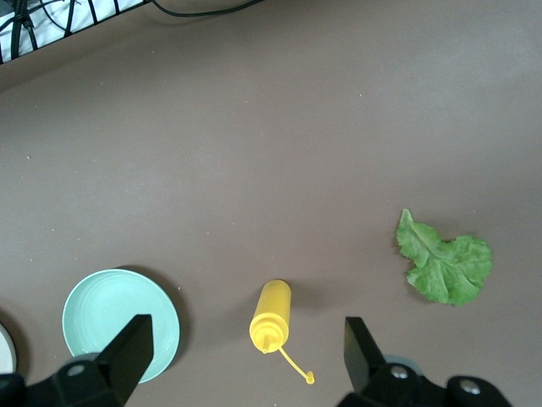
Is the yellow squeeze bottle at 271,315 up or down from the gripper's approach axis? For pointing at the yellow squeeze bottle at 271,315, the required vertical shift in gripper coordinates is down.
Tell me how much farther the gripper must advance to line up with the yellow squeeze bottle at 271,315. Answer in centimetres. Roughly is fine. Around 22 cm forward.
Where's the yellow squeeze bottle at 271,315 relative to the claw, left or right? Right, judging by the image.
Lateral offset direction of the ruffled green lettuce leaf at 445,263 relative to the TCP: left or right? Looks like right.
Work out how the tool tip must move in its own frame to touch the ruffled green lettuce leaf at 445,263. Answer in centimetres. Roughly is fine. It's 27 cm right, 7 cm down and 32 cm forward in the gripper's frame.
